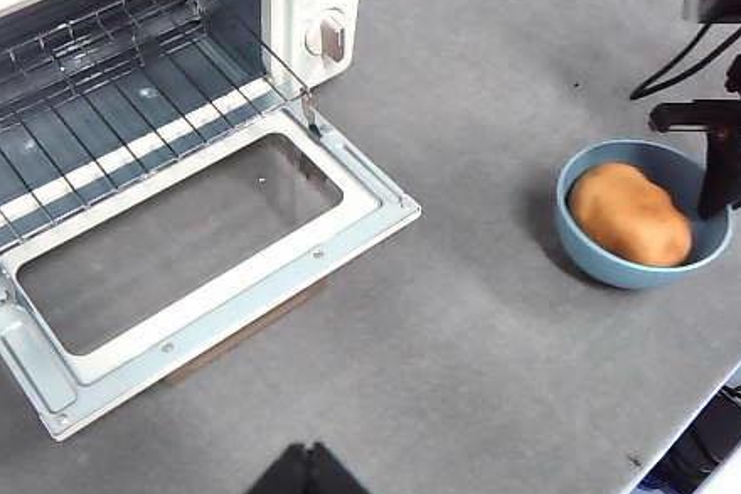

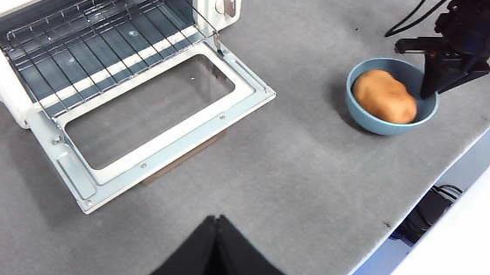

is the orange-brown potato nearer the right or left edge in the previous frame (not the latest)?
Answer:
right
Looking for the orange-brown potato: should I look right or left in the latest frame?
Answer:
right
